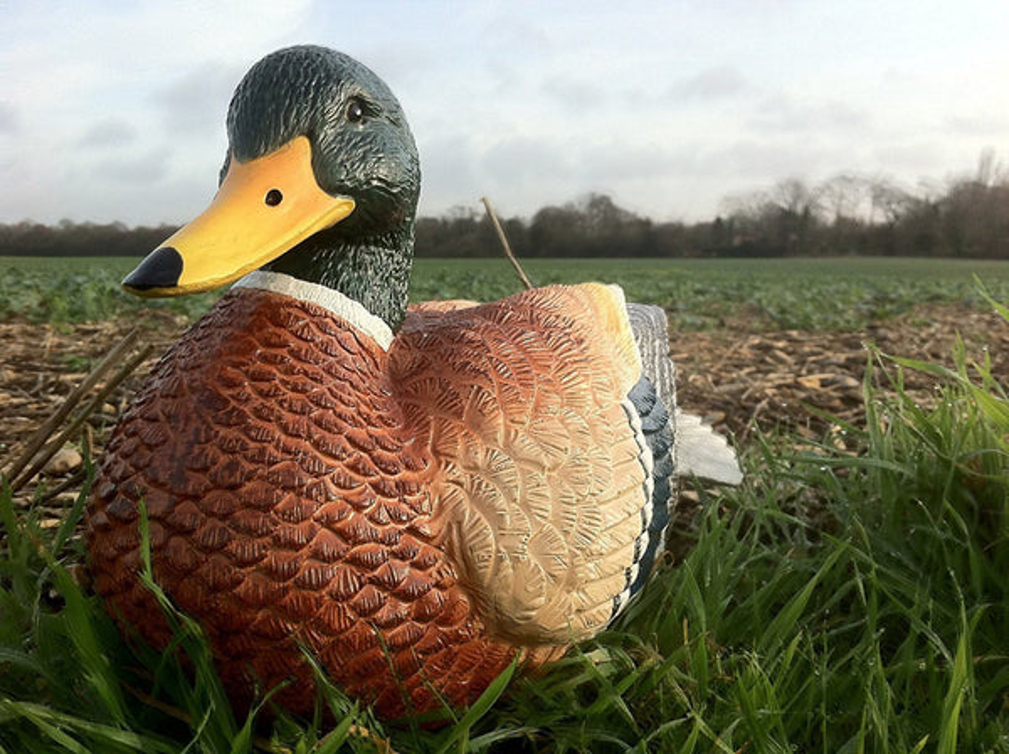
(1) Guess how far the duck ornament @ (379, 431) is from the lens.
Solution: 55.3 cm.
